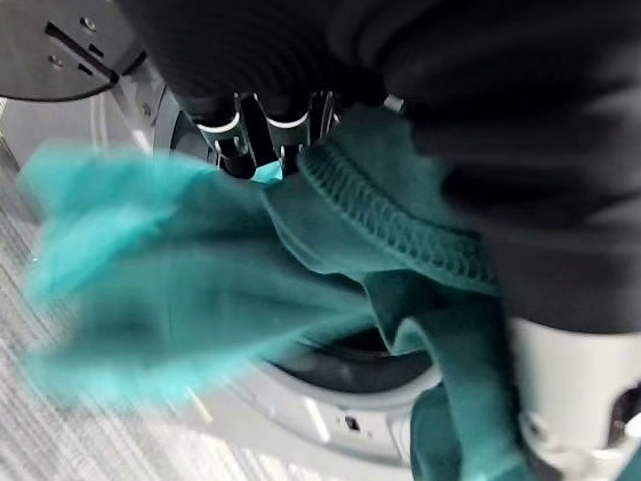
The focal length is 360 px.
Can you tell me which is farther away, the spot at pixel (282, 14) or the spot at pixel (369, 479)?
the spot at pixel (369, 479)

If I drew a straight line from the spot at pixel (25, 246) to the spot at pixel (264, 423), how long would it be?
About 16.1 inches, straight-line.

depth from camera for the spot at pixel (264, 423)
The spot at pixel (264, 423) sits about 17.0 inches away.

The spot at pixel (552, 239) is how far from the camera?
Somewhere near 2.4 inches.

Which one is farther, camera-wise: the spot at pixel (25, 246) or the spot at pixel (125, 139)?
It's the spot at pixel (25, 246).

